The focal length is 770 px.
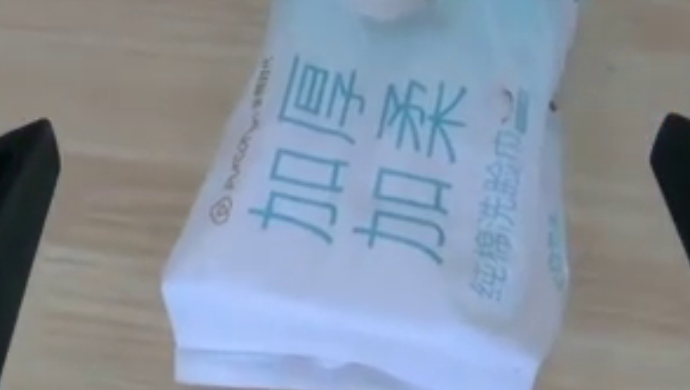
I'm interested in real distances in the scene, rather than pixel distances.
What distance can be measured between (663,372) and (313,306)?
121 millimetres

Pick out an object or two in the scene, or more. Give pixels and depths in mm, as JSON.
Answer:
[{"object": "pack", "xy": [376, 222], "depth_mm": 210}]

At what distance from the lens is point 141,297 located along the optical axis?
10.31 inches

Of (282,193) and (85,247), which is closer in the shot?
(282,193)

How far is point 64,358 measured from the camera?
0.252 metres

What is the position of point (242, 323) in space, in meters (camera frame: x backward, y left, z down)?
(-0.212, 0.029, 0.035)

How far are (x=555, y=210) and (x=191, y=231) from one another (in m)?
0.105

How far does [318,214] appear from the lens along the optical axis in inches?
8.30

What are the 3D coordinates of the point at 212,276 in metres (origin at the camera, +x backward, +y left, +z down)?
(-0.207, 0.036, 0.022)

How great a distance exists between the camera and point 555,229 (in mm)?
225

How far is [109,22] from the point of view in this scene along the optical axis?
0.315m

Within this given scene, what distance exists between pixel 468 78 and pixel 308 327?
0.087 m

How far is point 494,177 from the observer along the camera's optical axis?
8.64 inches

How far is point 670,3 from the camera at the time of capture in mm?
317

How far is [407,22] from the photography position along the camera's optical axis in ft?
0.777

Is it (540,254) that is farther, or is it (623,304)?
(623,304)

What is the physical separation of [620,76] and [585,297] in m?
0.092

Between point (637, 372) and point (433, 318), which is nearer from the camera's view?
point (433, 318)
